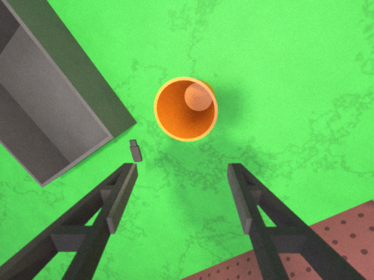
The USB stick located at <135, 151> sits three hundred forty-five millimetres from the camera.
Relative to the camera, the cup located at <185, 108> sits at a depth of two hundred eighty-seven millimetres.
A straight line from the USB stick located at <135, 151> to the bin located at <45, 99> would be one hundred ninety-seven millimetres long.
